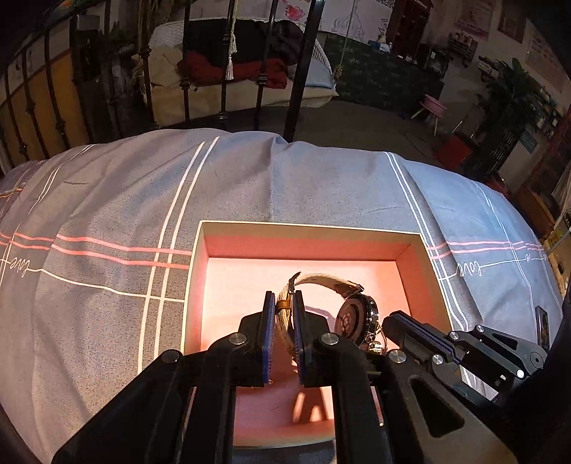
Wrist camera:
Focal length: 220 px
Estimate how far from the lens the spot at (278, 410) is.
The depth of the spot at (278, 410) is 0.126 m.
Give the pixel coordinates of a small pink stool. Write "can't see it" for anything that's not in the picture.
(433, 107)
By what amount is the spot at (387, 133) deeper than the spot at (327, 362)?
Behind the spot at (327, 362), at a greater camera distance, sits the spot at (387, 133), by 1.572 m.
